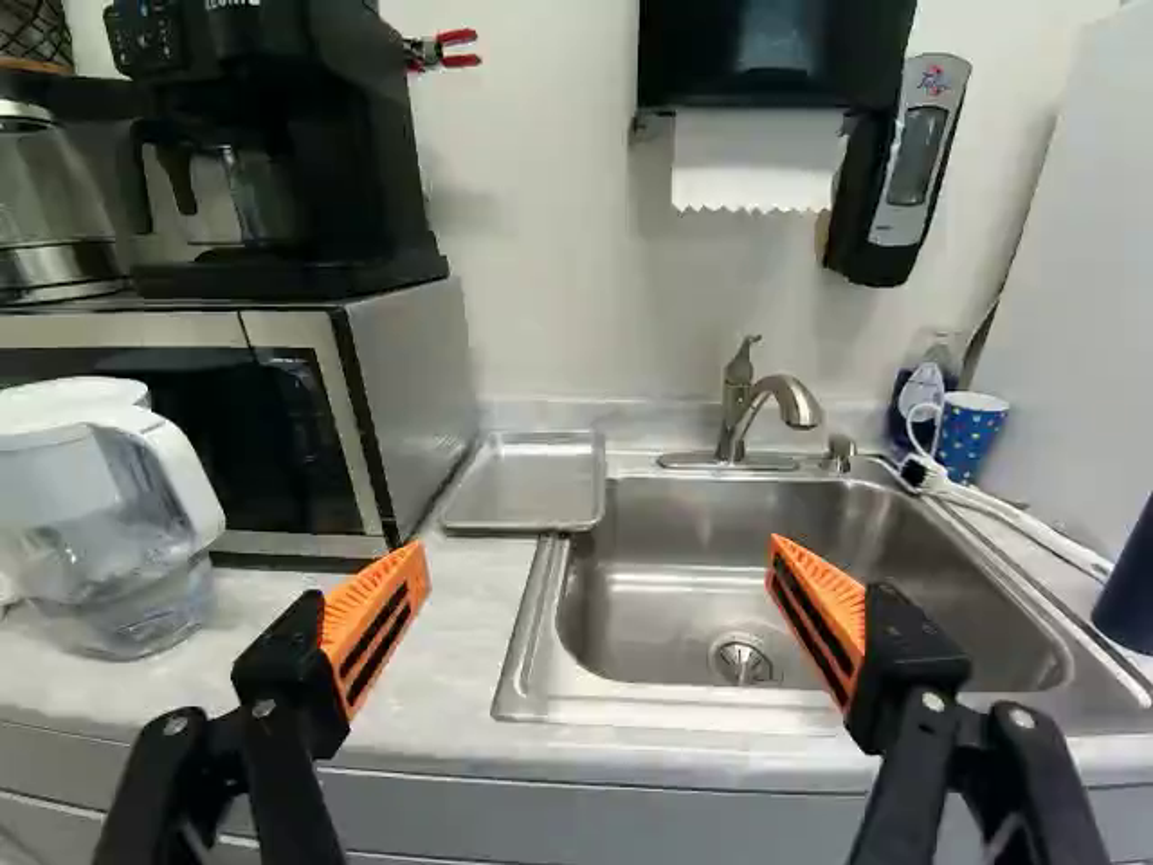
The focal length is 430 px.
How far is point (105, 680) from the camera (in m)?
0.401
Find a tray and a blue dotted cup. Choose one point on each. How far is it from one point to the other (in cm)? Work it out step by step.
Tray: at (530, 482), depth ≈ 76.7 cm
Blue dotted cup: at (970, 415), depth ≈ 65.8 cm
Gap in the image plane ≈ 70.3 cm
Depth gap = 76.7 - 65.8 = 10.9 cm
Straight-line distance = √(gap in the image plane² + depth gap²) = √(70.3² + 10.9²) = 71.1 cm
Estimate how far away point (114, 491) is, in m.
0.360
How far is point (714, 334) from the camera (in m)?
0.803
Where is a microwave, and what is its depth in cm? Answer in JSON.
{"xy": [326, 413], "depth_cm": 44.3}
